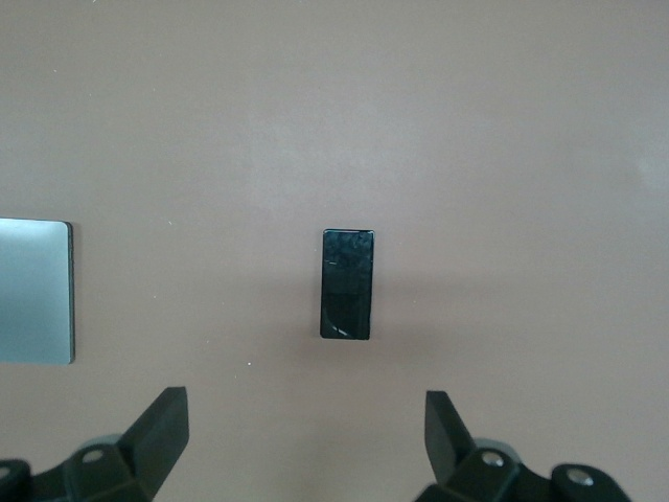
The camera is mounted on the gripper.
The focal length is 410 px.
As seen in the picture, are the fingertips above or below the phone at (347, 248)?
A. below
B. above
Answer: A.
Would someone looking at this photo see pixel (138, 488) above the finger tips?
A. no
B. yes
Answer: A.
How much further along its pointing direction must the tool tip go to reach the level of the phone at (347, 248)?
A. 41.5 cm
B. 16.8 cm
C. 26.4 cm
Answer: A.
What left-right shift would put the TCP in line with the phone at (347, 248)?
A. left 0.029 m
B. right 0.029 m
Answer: B.
